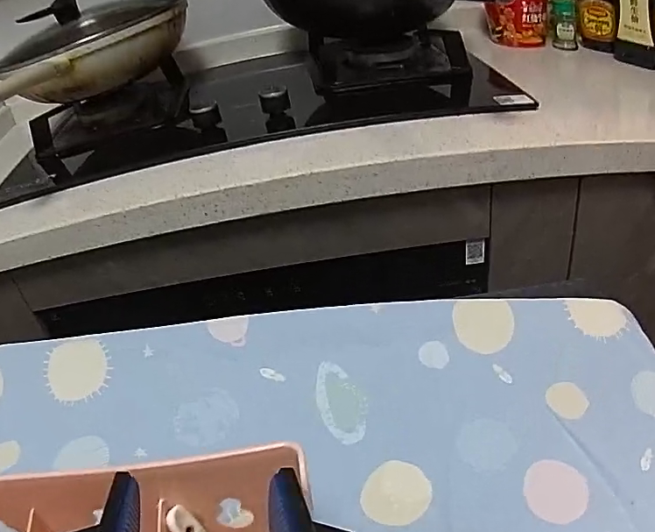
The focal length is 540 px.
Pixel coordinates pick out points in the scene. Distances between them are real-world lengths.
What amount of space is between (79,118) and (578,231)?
0.761m

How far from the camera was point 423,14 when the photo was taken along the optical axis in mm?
711

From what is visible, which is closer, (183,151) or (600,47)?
(183,151)

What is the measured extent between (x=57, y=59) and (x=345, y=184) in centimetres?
42.2

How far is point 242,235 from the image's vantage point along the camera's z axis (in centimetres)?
60.8

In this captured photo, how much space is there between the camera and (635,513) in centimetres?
28.9

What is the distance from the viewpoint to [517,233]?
0.646m

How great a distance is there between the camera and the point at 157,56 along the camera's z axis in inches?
28.97

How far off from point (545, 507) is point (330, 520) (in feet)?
0.463

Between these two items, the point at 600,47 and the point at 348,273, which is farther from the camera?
the point at 600,47

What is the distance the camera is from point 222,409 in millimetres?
390

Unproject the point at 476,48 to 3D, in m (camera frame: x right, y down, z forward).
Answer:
(0.288, -0.400, 0.921)

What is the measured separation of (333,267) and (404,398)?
28.2 centimetres

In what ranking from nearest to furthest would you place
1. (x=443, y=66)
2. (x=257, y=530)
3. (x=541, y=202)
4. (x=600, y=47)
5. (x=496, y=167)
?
(x=257, y=530), (x=496, y=167), (x=541, y=202), (x=443, y=66), (x=600, y=47)

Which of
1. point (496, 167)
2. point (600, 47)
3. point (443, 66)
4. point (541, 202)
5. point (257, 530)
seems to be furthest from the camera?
point (600, 47)

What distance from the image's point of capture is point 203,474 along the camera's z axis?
0.195 meters

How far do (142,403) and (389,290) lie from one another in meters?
0.365

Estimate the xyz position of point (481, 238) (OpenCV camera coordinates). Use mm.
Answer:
(189, -37, 648)

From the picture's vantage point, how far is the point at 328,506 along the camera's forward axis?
32.3 cm

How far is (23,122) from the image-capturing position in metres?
1.034

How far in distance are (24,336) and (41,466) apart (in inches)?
14.56

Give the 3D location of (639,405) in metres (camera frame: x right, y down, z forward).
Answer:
(0.244, 0.091, 0.356)

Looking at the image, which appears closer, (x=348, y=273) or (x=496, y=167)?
(x=496, y=167)
